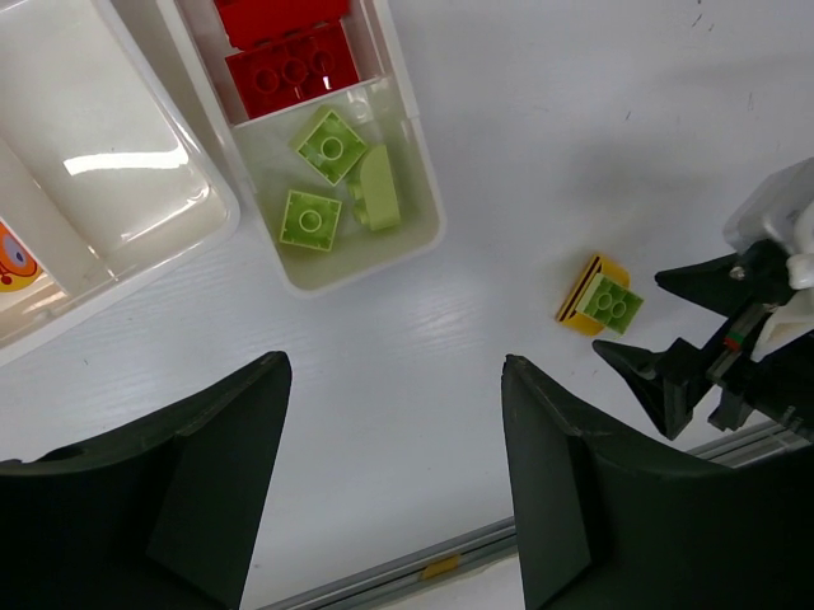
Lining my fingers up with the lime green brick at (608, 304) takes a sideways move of 6.0 inches to the right.
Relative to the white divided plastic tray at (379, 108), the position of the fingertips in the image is lower.
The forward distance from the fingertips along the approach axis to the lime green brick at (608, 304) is 6.1 inches.
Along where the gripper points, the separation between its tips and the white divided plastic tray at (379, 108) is 7.4 inches.
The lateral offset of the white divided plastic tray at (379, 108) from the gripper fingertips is 0.5 inches to the left.
